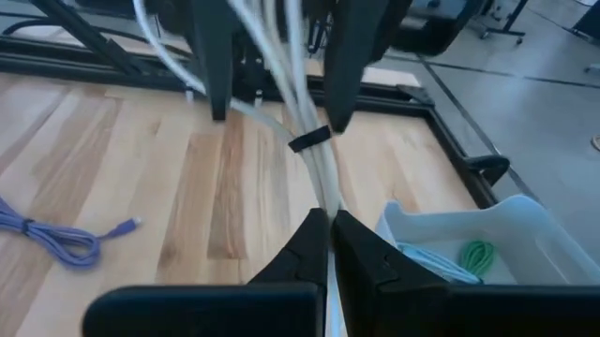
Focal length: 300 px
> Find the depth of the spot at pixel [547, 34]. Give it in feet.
14.1 ft, roughly.
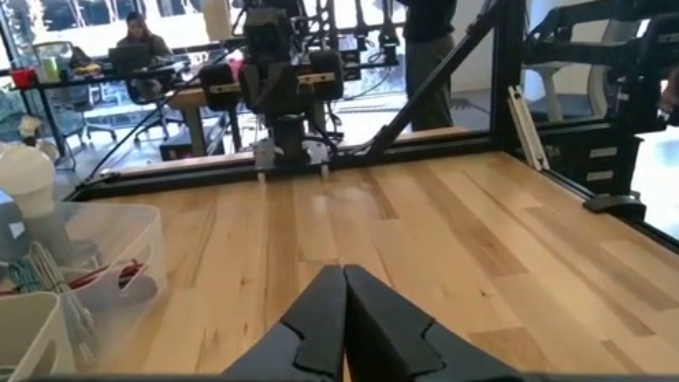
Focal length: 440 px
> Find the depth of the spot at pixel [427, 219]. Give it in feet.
1.8 ft, roughly.
